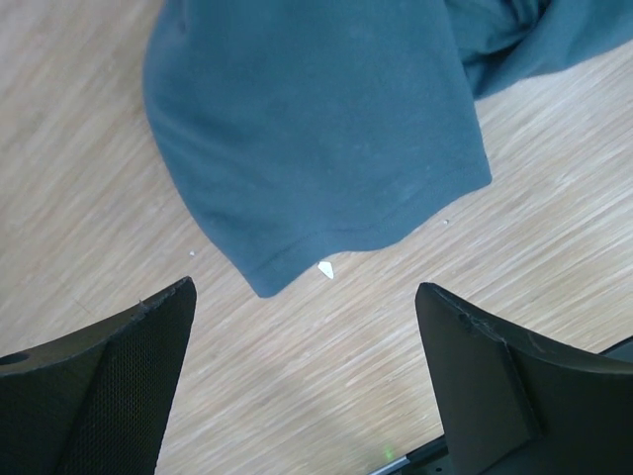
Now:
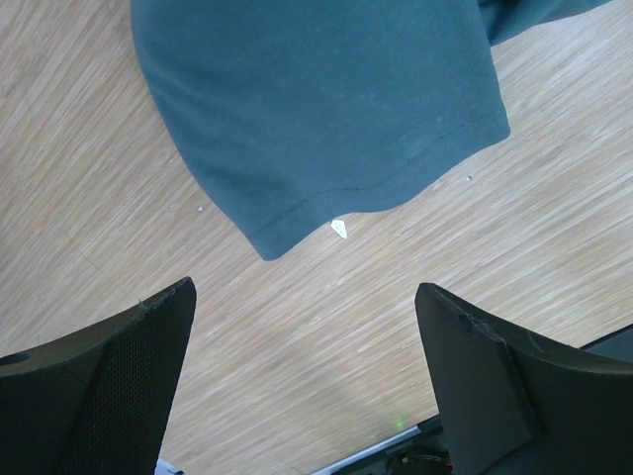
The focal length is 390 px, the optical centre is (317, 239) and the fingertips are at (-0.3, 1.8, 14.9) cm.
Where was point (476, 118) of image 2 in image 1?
[462, 166]
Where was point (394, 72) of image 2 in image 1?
[387, 126]
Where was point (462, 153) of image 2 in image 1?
[448, 198]
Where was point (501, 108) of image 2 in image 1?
[484, 158]
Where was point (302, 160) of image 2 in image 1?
[297, 204]
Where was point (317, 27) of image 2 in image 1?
[318, 85]
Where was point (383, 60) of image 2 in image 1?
[377, 115]
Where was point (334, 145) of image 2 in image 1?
[330, 191]
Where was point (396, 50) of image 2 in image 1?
[388, 107]
